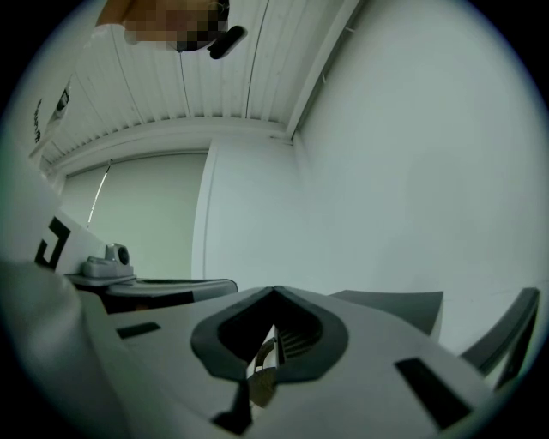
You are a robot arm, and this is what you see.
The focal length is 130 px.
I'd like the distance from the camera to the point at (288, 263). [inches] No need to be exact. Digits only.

43

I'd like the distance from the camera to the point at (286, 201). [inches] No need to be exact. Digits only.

51

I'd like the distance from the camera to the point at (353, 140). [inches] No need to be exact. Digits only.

30

